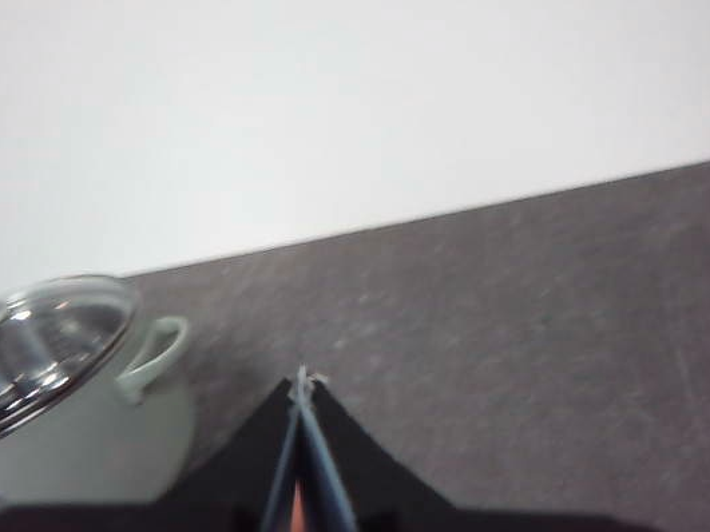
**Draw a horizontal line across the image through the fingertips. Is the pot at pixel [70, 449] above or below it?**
below

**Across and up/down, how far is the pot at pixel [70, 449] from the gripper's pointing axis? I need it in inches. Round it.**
6 in to the left, then 6 in down

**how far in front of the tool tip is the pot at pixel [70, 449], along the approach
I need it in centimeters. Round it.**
19 cm

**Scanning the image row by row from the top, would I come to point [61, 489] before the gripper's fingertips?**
no

